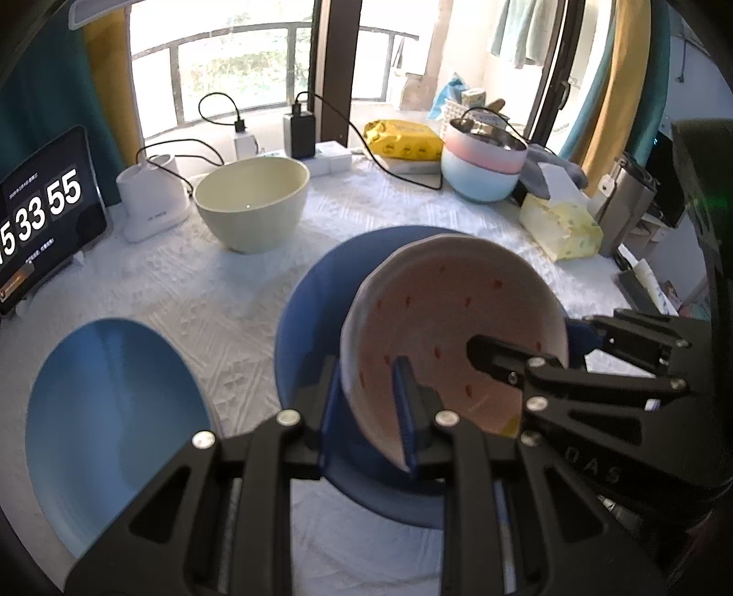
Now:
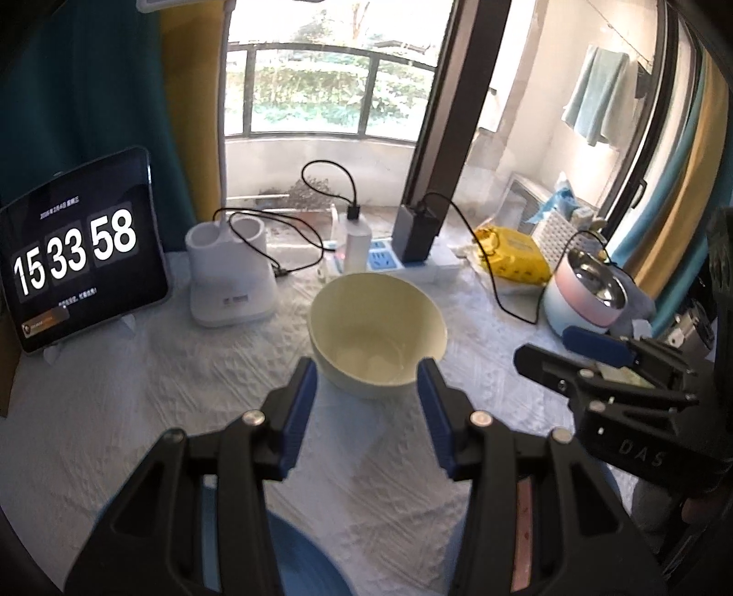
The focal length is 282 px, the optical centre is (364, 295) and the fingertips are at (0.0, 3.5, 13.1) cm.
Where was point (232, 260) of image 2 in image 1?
[151, 185]
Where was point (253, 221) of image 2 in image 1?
[166, 154]
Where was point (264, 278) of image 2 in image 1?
[178, 195]
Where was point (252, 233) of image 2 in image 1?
[165, 160]
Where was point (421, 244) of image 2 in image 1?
[305, 140]
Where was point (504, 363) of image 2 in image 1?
[399, 218]
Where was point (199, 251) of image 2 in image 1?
[125, 183]
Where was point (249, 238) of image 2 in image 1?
[163, 164]
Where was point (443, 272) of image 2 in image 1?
[335, 163]
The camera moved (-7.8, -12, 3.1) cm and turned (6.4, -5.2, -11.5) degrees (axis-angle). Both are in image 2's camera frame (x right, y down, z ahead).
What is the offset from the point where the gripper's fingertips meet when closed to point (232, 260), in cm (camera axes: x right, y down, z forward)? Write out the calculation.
In image 1: (151, 185)
Lens distortion: too large to triangulate
Depth by eye ≈ 26.2 cm
Right of the camera ≈ -13.4 cm
Down from the camera ≈ -3.6 cm
From the fingertips = (right, down, depth) - fingertips = (-13.4, -3.6, 26.2) - (0.0, 3.5, 13.1) = (-13.4, -7.1, 13.1) cm
If I closed now, would that point be between the fingertips? no
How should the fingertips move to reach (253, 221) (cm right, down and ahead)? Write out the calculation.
In image 1: (166, 154)
Lens distortion: too large to triangulate
Depth by eye ≈ 28.3 cm
Right of the camera ≈ -12.2 cm
Down from the camera ≈ -8.1 cm
From the fingertips = (right, down, depth) - fingertips = (-12.2, -8.1, 28.3) - (0.0, 3.5, 13.1) = (-12.2, -11.6, 15.2) cm
If I closed now, would that point be between the fingertips? no
